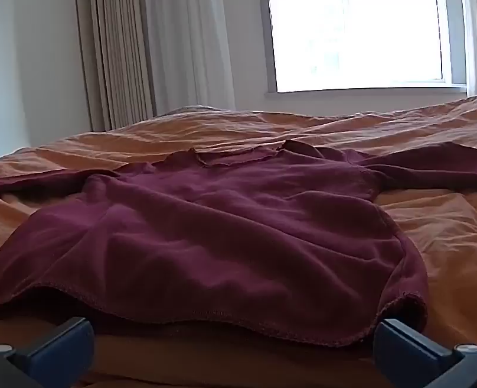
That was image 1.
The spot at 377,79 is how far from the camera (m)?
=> 3.2m
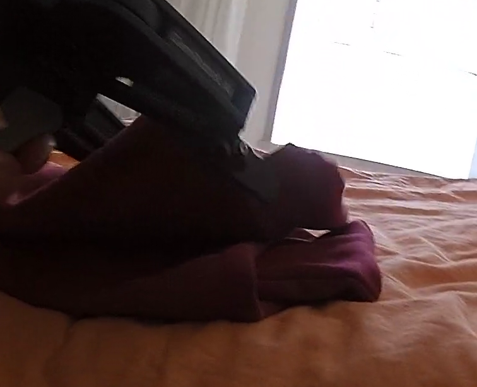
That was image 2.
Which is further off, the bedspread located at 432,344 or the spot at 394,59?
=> The spot at 394,59
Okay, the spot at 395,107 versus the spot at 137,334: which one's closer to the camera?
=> The spot at 137,334
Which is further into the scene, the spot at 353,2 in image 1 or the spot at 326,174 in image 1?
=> The spot at 353,2 in image 1
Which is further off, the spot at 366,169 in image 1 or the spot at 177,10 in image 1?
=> The spot at 177,10 in image 1
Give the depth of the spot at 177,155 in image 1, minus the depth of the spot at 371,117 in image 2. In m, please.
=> -2.5m
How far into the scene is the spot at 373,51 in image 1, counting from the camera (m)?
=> 3.2m
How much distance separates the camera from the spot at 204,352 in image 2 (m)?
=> 0.2m
